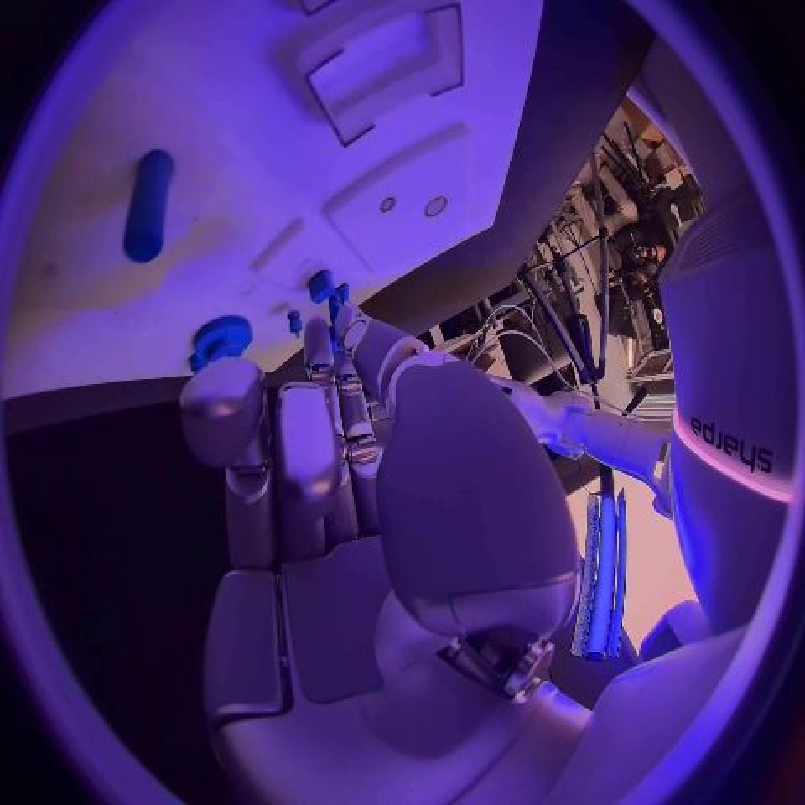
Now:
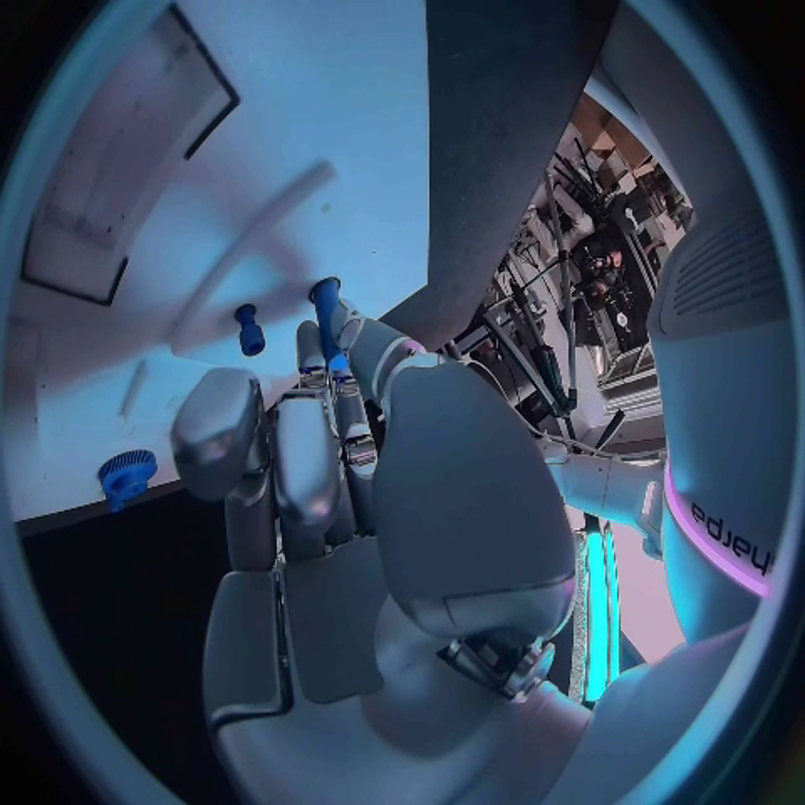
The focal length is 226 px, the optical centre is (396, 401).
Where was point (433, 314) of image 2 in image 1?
[487, 259]
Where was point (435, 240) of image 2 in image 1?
[504, 191]
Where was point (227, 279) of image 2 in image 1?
[385, 174]
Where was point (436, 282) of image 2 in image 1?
[498, 227]
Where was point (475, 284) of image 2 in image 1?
[524, 240]
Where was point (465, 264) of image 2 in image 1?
[521, 217]
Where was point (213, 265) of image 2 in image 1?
[380, 161]
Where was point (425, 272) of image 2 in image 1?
[493, 214]
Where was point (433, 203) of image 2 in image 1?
[510, 163]
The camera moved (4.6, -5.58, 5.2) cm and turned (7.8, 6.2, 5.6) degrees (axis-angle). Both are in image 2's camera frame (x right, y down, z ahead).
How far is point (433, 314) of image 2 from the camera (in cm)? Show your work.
Same point in image 1: (487, 259)
Lens distortion: too large to triangulate
Depth by eye ~ 33.8 cm
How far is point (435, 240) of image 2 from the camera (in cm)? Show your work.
Same point in image 1: (504, 191)
Lens distortion: too large to triangulate
Depth by eye ~ 17.1 cm
